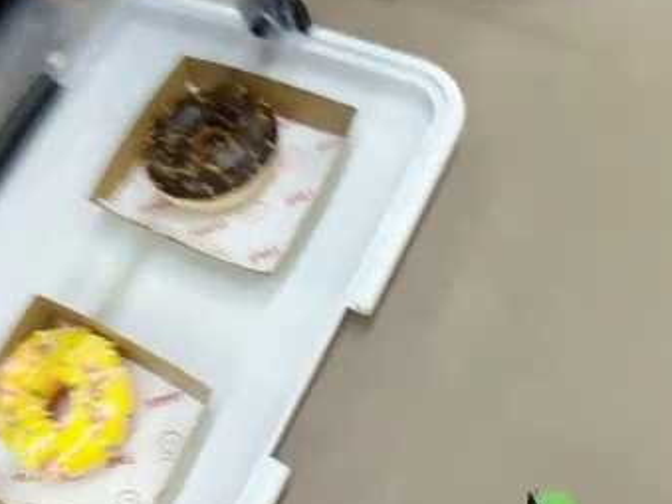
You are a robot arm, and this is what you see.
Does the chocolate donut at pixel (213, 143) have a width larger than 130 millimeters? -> no
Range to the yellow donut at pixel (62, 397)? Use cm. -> about 41.8 centimeters
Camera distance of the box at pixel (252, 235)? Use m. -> about 0.465 meters
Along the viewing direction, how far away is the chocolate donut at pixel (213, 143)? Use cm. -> about 45.3 centimeters
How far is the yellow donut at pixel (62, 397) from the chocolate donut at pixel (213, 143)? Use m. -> about 0.187 meters
